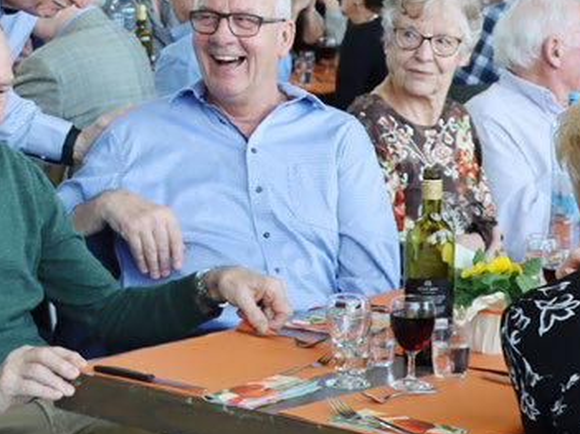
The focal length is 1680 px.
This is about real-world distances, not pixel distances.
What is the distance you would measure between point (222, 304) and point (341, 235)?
65 centimetres

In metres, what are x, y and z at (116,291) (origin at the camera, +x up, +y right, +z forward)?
(-0.14, -0.33, 3.21)

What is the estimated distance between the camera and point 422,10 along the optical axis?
413 cm

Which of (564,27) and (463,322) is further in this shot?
(564,27)

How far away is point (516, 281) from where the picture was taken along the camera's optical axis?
9.75ft

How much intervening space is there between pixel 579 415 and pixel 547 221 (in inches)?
86.6

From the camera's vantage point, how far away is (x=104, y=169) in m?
3.62

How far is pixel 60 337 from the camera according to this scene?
11.8ft

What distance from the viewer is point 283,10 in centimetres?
363

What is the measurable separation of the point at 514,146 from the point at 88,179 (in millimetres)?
1213

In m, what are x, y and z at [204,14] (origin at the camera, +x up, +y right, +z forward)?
(0.43, -0.18, 3.57)

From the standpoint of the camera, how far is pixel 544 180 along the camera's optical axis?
4.34m

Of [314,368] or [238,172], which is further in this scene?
[238,172]

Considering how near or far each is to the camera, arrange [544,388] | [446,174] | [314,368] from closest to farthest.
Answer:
[544,388], [314,368], [446,174]

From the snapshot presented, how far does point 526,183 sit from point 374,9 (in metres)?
2.92

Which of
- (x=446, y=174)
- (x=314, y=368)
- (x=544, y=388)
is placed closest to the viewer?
(x=544, y=388)

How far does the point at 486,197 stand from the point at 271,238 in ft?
2.81

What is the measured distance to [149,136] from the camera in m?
3.59

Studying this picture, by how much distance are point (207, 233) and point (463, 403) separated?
115 centimetres

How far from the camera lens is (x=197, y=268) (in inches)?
138

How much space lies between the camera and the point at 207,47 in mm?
3568

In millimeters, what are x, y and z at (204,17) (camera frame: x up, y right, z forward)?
(421, -180, 3570)

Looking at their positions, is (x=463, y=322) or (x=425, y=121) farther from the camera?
(x=425, y=121)
